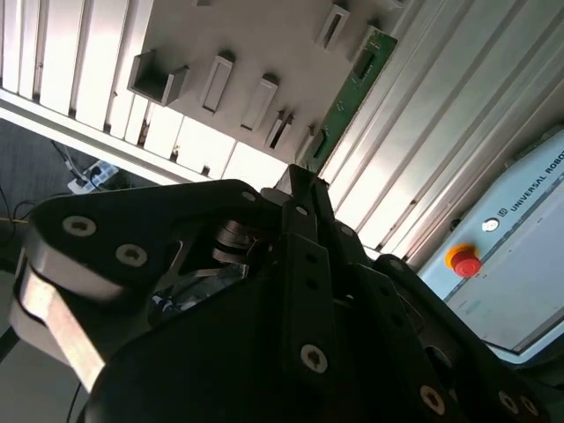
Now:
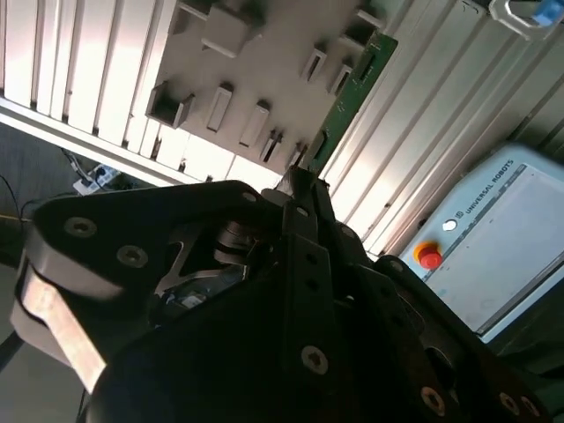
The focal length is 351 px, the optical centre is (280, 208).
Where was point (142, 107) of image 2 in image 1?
[124, 80]
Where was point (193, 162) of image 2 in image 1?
[187, 150]
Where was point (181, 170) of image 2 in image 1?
[173, 159]
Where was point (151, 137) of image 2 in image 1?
[137, 119]
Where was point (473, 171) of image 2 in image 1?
[521, 160]
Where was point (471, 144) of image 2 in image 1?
[518, 129]
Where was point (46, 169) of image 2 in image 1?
[39, 168]
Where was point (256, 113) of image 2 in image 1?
[261, 89]
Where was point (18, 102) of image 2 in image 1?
out of view
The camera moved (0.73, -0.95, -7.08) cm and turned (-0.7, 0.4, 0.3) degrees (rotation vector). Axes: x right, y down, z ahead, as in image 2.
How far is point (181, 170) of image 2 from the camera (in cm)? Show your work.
Same point in image 1: (173, 159)
Lens distortion: small
With the camera's turn undone = (173, 159) rotated by (0.7, -0.4, -0.3) degrees = (170, 155)
Disparity in y = 155 - 170 = -15 px
Pixels from centre = 155 - 208 = -53 px
Depth = (focal length * move down - pixels from centre * move ahead) / disparity = (351 * (-0.95) - (-53) * (-7.08)) / (-15) = (-333.45 - 375.24) / (-15) = -708.69 / (-15) = 47.2 cm
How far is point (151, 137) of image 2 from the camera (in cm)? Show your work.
Same point in image 1: (137, 119)
Lens distortion: small
With the camera's turn undone = (137, 119) rotated by (0.7, -0.4, -0.3) degrees = (133, 115)
Disparity in y = 115 - 137 = -22 px
Pixels from centre = 115 - 208 = -93 px
Depth = (focal length * move down - pixels from centre * move ahead) / disparity = (351 * (-0.95) - (-93) * (-7.08)) / (-22) = (-333.45 - 658.44) / (-22) = -991.89 / (-22) = 45.1 cm
